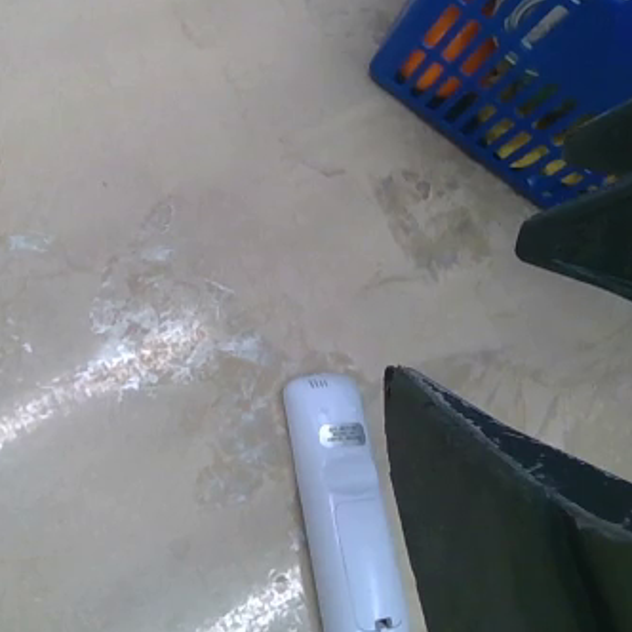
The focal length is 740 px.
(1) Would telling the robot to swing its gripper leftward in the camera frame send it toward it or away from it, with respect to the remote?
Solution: away from it
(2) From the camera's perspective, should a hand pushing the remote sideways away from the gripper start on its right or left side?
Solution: left
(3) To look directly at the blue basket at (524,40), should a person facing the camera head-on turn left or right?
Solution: left
